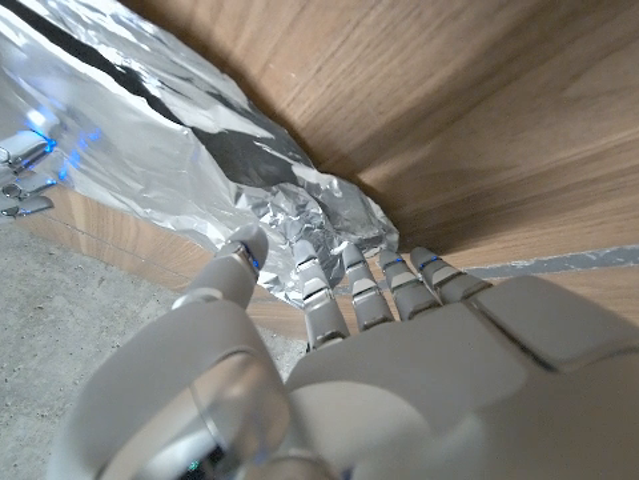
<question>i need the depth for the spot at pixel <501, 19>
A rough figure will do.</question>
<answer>0.08 m.</answer>
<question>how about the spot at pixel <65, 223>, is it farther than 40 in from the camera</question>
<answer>Nope.</answer>
